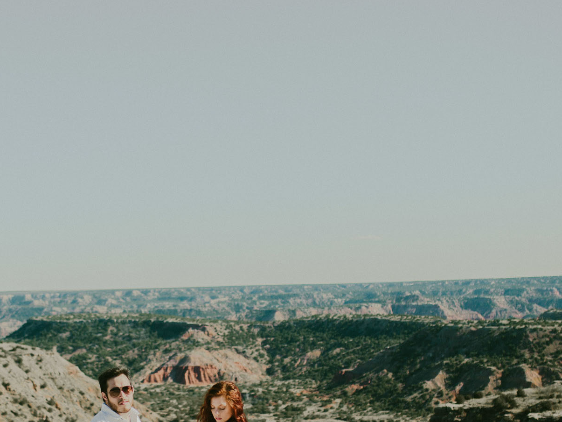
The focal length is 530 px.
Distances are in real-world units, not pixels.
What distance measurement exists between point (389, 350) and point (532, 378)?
27705 millimetres

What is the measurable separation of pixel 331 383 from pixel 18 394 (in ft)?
167

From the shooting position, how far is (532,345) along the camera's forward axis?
59.7m

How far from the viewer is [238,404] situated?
209 inches

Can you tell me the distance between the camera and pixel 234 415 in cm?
527

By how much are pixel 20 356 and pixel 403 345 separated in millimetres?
52046

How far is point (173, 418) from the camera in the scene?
54715 millimetres

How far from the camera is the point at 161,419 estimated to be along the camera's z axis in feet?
144

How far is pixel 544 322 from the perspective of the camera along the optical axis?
68.2 metres

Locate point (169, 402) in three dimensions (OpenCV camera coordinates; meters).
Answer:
(-14.46, 25.02, 65.46)

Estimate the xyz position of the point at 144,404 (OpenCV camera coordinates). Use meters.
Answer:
(-16.78, 24.04, 61.70)

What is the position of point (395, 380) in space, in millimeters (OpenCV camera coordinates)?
(13385, 21191, 67850)

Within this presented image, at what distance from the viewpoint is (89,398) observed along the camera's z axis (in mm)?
43311

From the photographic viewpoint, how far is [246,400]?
7580cm

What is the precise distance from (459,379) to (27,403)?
44056 mm

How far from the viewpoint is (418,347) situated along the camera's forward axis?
72.9m
